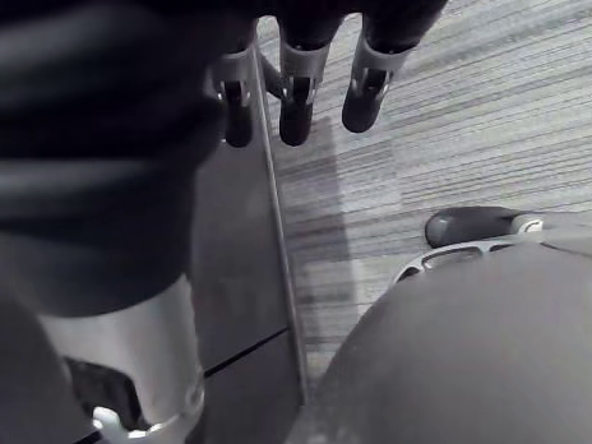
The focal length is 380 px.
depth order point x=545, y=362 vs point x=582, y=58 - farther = Point x=582, y=58
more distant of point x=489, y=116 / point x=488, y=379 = Point x=489, y=116
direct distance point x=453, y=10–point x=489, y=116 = 0.18 m
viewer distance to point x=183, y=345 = 0.07 m
